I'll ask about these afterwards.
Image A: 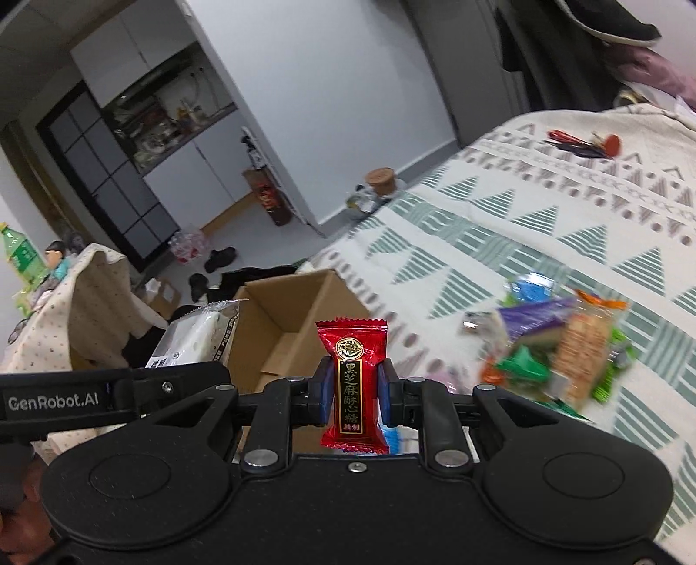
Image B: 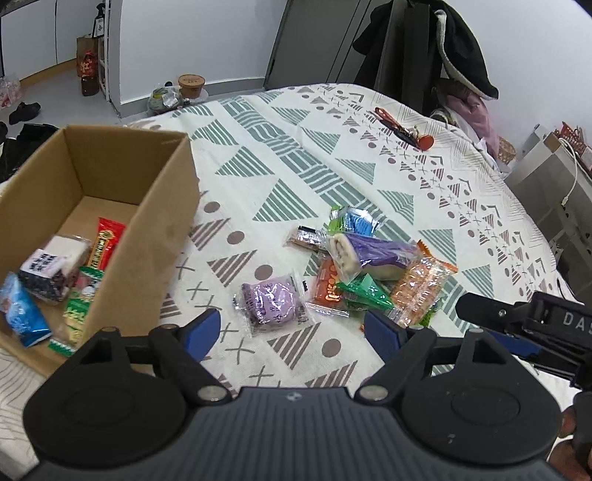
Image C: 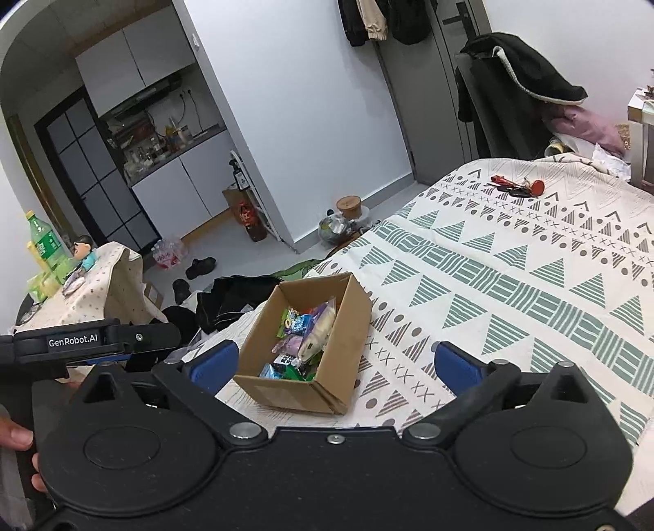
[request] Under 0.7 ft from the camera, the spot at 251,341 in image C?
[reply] No.
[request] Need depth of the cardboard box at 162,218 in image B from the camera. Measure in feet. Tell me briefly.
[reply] Approximately 0.6 ft.
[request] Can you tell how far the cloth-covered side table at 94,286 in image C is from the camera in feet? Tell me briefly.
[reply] 1.6 ft or so.
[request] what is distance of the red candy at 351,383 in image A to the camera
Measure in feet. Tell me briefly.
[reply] I'd estimate 0.4 ft.
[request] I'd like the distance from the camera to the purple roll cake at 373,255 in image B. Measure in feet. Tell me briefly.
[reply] About 0.8 ft.
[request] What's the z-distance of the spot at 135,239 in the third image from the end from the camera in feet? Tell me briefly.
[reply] It's 8.4 ft away.
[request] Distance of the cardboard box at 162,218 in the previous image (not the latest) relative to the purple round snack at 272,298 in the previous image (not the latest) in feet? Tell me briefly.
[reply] It comes to 0.3 ft.
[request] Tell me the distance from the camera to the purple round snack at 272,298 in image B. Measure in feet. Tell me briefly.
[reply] Looks like 0.7 ft.
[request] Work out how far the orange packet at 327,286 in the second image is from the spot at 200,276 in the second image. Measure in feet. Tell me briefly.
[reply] Close to 0.4 ft.
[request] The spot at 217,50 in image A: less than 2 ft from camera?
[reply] No.
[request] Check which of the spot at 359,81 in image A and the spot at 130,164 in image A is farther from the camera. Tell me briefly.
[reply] The spot at 130,164 in image A lies farther out.
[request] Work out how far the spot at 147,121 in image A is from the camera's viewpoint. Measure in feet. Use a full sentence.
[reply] The spot at 147,121 in image A sits about 6.9 ft away.
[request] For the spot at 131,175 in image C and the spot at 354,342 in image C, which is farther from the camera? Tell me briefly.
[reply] It's the spot at 131,175 in image C.
